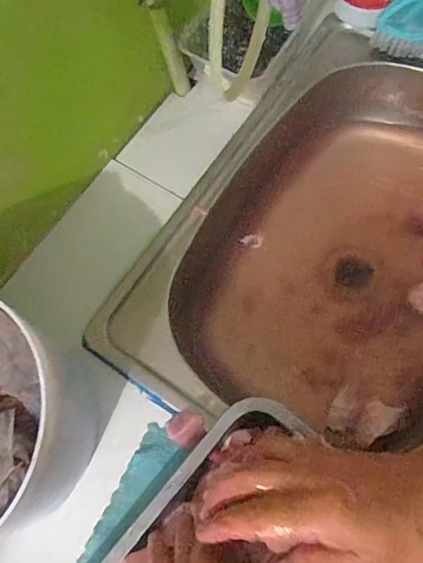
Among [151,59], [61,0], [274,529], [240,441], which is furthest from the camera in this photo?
[151,59]

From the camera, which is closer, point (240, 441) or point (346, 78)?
point (240, 441)

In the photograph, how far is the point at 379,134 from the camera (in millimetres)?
631

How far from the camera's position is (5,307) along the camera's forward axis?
368 mm

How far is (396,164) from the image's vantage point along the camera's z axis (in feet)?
2.027

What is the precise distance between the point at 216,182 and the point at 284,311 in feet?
0.584

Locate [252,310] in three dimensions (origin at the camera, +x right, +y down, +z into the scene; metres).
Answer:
(0.052, 0.036, 0.583)

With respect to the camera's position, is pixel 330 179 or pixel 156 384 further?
pixel 330 179

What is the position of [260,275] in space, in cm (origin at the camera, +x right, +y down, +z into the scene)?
(6.3, -0.8, 59.9)

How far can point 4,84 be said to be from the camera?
0.483 metres

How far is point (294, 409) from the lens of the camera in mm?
522

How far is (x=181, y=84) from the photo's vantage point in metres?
0.587

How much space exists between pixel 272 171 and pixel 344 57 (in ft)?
0.544

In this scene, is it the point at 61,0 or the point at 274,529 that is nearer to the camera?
the point at 274,529

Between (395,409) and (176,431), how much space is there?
242 mm

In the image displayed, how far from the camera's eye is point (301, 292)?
0.587 meters

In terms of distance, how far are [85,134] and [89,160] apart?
31 millimetres

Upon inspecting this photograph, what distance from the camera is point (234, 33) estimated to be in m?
0.550

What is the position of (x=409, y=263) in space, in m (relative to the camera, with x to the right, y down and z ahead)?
(0.249, -0.022, 0.579)

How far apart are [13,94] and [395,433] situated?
0.530m

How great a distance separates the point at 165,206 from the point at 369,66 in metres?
0.305

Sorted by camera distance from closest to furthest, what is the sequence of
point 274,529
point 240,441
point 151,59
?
point 274,529
point 240,441
point 151,59

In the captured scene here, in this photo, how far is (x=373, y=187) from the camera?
2.021 ft
